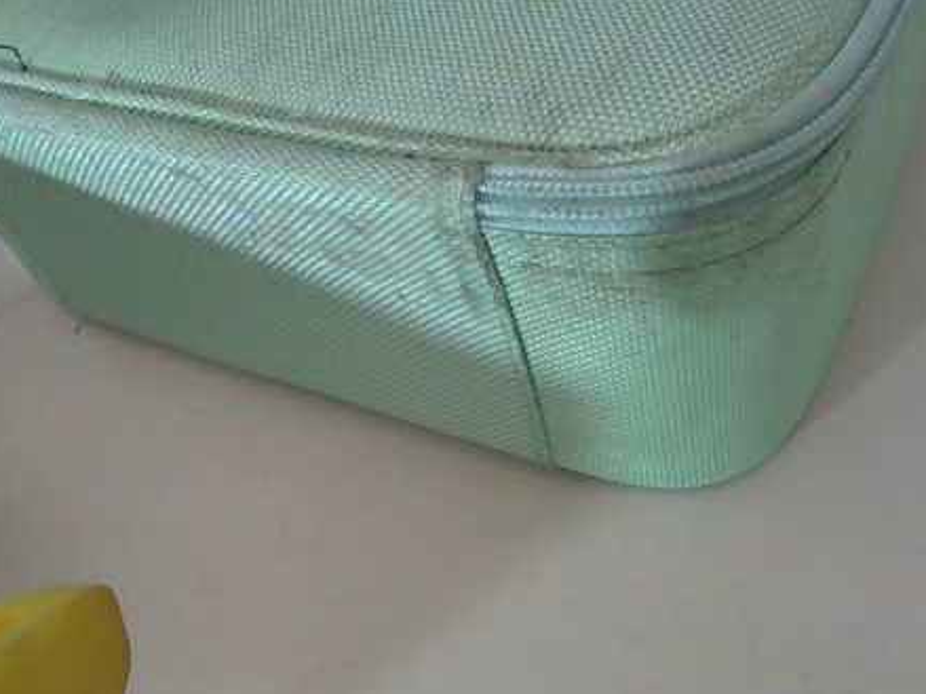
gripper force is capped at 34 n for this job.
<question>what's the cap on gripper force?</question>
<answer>34 n</answer>
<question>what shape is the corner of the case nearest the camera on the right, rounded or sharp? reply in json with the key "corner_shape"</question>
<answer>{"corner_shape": "rounded"}</answer>
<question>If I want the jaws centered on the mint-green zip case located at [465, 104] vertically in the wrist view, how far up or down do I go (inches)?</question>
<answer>1.8 in up</answer>
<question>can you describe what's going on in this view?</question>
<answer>a green woven-fabric case with a pale zip sits on a plain, light surface, filling much of the upper part of the view. the fabric looks worn, with dark grubby marks along the seams and near the zip. a yellow tip, probably part of the gripper, pokes in at the bottom left.</answer>
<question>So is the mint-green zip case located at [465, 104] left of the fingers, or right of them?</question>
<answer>Left</answer>
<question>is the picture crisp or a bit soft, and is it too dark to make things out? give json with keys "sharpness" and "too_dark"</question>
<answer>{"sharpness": "a bit soft", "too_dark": false}</answer>
